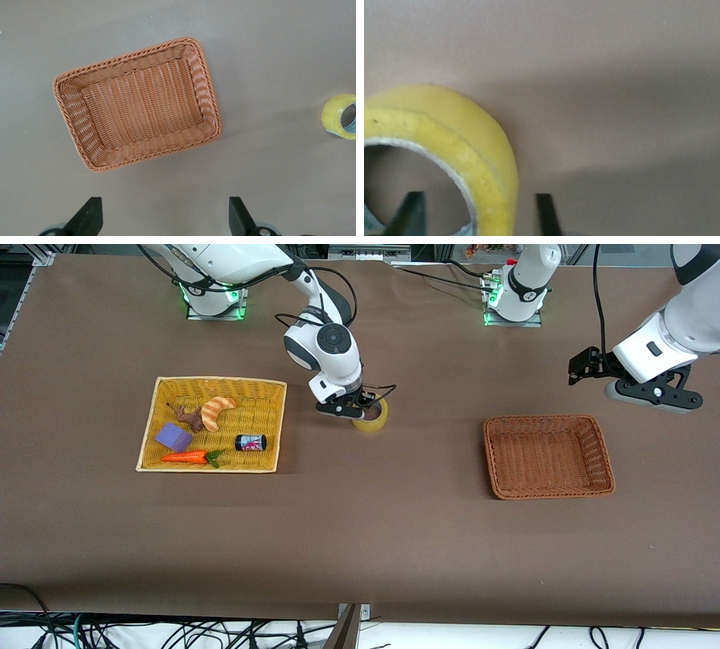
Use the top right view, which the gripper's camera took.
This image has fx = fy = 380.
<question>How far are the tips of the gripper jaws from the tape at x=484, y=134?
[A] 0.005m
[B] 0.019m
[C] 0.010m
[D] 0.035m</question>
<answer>[D]</answer>
